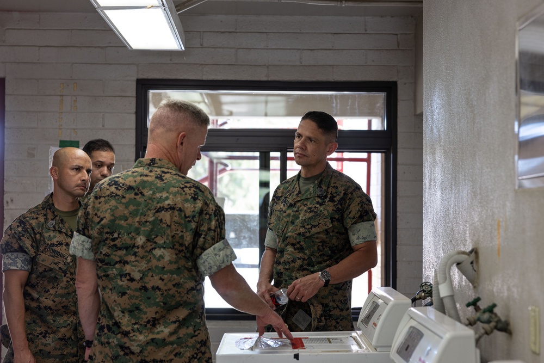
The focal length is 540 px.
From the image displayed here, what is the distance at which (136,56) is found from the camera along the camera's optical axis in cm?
418

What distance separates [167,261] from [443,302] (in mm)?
875

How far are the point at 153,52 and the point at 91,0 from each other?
1560 millimetres

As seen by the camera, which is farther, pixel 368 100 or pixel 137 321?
pixel 368 100

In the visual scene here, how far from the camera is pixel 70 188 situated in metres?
2.58

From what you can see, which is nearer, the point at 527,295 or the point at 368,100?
the point at 527,295

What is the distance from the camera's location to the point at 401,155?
417cm

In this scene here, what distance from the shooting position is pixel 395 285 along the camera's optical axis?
416cm

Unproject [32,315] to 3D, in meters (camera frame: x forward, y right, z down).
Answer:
(2.42, -1.07, 0.60)

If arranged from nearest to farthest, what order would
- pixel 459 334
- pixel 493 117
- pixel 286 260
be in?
1. pixel 459 334
2. pixel 493 117
3. pixel 286 260

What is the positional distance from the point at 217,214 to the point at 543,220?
91 centimetres

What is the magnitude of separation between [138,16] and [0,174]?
203 centimetres

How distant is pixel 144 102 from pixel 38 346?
226 cm

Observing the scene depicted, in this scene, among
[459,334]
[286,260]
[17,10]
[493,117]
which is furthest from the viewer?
[17,10]

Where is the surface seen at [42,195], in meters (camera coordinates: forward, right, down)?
(4.11, -1.75, 0.11)

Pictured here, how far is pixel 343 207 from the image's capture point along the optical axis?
2469 millimetres

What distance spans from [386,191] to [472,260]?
100 inches

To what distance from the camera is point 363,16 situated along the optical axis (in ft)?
13.8

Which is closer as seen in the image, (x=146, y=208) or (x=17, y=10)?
(x=146, y=208)

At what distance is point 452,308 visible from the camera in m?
1.63

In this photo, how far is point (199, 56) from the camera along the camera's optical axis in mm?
4191

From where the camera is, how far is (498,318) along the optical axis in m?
1.54

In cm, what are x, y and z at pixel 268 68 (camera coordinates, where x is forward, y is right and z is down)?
(419, -3, -88)
